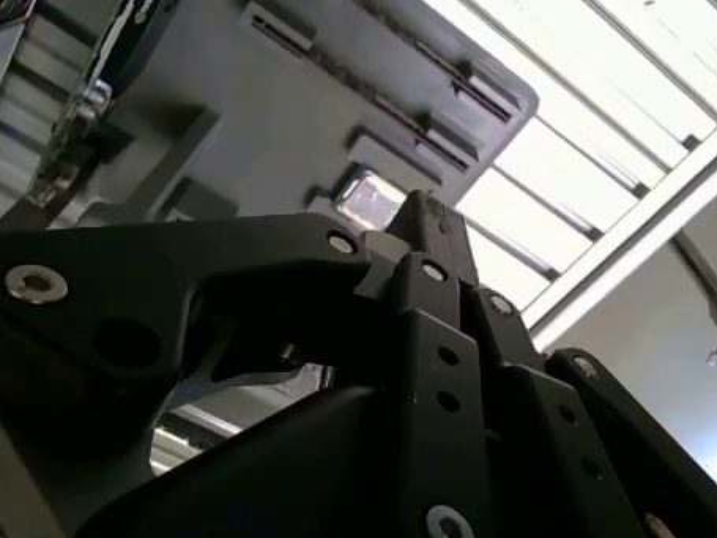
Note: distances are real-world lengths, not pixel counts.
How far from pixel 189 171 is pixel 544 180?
214mm

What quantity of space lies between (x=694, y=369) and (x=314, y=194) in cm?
148.8

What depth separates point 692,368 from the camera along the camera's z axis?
5.034 ft

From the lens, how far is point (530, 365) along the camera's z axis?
4.27 inches

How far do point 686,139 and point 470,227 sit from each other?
0.456ft

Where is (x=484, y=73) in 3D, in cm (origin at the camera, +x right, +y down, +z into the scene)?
(6.8, -10.6, 32.9)

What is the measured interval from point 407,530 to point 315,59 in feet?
1.010

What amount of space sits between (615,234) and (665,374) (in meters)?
1.343

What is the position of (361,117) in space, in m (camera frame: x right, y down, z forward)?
(0.002, -0.086, 0.352)

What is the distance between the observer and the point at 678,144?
0.355m

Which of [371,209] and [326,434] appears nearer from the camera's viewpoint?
[326,434]

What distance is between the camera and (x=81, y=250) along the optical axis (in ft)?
0.265

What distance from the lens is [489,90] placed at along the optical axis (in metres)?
0.321

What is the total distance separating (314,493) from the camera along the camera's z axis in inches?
2.72

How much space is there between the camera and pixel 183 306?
3.17 inches

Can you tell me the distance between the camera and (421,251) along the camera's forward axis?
0.124 meters

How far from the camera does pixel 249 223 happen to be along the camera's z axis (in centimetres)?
10.5

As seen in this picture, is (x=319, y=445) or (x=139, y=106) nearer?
(x=319, y=445)

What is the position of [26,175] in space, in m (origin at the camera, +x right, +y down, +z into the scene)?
(-0.204, -0.057, 0.394)

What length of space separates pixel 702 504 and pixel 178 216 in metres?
0.311

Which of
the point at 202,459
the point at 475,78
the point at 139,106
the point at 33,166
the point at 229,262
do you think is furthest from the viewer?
the point at 33,166

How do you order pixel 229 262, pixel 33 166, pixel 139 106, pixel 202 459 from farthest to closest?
pixel 33 166 → pixel 139 106 → pixel 229 262 → pixel 202 459

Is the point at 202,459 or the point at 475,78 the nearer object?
the point at 202,459
